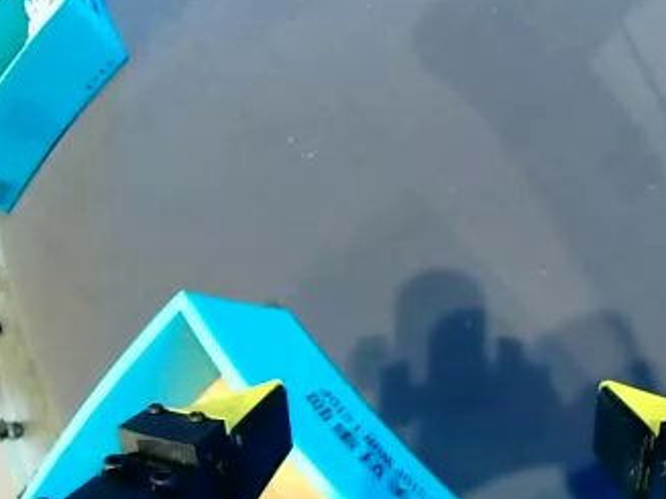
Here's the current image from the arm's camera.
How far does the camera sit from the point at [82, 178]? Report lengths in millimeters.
Close to 476mm.

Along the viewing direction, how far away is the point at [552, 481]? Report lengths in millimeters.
It's about 271mm away.

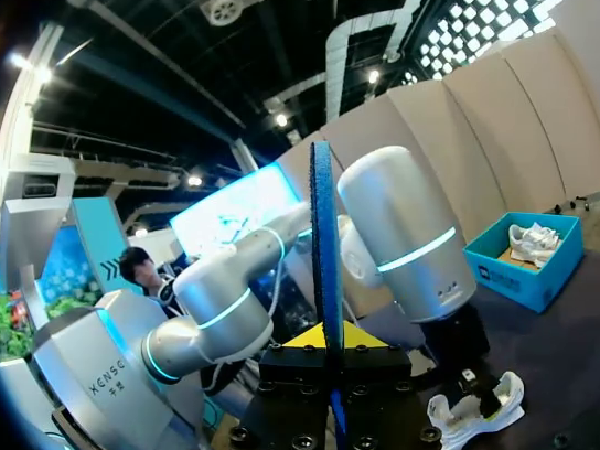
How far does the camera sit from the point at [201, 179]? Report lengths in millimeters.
Close to 5688mm.

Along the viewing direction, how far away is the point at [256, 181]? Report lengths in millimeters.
It's about 1887mm away.

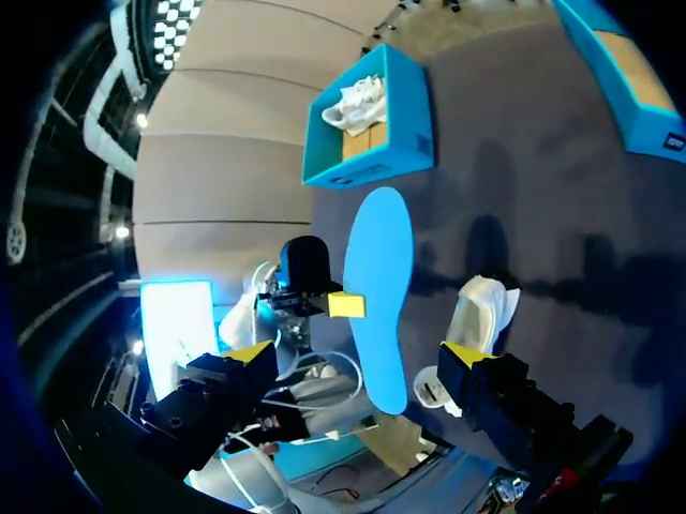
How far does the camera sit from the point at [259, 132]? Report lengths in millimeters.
Close to 1396mm.

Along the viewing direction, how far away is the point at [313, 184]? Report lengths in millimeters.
It's about 638mm away.

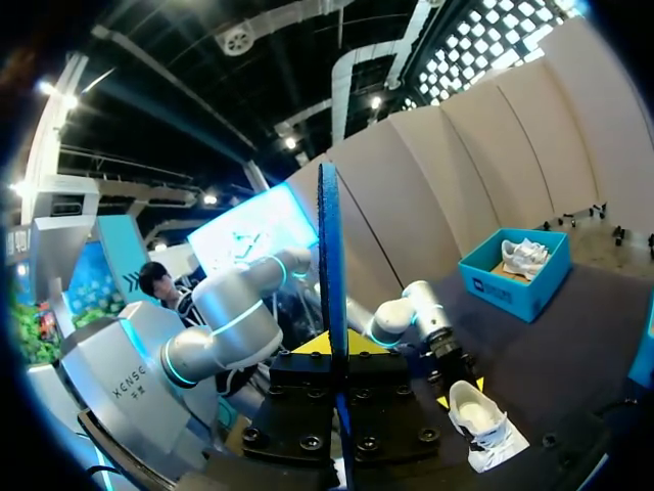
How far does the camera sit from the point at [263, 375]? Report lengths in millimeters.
Close to 1057mm.

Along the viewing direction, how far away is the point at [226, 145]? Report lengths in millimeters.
It's about 4514mm away.

